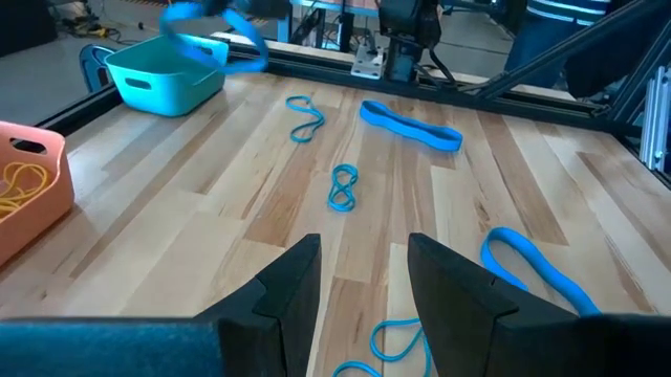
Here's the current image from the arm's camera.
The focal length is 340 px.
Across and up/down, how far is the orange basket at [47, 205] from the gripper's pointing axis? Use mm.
left 231, then down 42
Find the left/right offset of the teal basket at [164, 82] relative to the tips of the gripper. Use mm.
left 210
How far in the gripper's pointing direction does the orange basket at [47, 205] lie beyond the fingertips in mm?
139
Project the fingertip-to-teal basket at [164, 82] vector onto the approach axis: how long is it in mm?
308
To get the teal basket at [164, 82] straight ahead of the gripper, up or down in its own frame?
up
